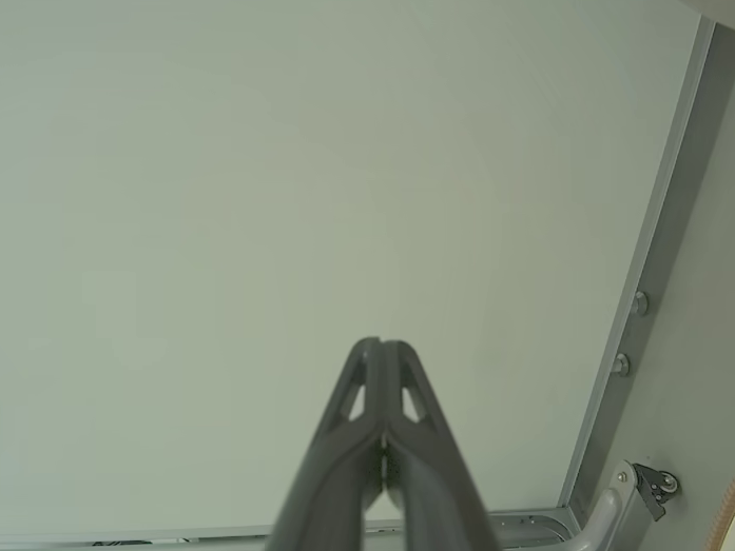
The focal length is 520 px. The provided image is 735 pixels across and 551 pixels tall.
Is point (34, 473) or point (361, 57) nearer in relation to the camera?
point (361, 57)

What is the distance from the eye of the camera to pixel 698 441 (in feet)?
2.181

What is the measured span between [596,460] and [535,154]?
1.884 ft

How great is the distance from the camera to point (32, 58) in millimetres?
532

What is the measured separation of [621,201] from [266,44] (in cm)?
46.5

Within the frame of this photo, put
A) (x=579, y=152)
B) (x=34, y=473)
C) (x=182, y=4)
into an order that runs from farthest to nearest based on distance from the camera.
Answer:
1. (x=34, y=473)
2. (x=579, y=152)
3. (x=182, y=4)

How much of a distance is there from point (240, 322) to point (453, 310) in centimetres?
28.9

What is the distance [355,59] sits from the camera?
0.570 m

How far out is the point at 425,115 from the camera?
0.599 meters

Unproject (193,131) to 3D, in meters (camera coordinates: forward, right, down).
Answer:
(0.582, -0.192, -0.159)

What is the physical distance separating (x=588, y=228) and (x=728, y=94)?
0.727ft

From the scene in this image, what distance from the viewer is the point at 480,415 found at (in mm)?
796

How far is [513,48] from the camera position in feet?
1.889

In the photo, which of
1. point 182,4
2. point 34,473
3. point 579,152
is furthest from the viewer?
point 34,473

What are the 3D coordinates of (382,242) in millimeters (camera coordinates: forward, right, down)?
(660, 19, -40)

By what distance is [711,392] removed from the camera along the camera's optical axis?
0.645 m

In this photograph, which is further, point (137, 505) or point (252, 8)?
point (137, 505)

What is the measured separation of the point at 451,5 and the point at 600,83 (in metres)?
0.192

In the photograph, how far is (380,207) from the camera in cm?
64.1

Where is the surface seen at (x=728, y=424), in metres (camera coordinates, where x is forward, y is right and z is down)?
(0.615, 0.443, 0.182)

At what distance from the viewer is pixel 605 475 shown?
2.866 feet

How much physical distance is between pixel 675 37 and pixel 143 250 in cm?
65.6
